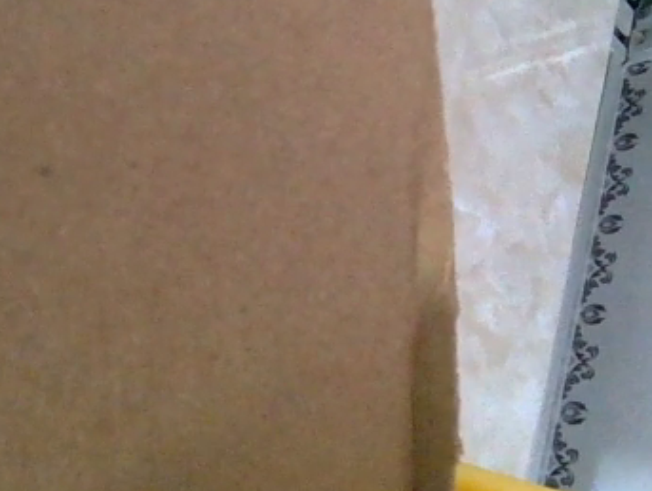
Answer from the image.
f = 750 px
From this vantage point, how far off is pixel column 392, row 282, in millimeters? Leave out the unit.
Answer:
62
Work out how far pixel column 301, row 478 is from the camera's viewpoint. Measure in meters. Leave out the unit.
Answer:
0.060
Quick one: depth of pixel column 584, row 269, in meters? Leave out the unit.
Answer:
0.451
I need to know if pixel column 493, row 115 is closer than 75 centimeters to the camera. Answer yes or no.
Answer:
yes
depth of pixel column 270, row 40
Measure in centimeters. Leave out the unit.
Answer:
5.5
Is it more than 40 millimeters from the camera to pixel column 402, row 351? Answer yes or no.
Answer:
yes
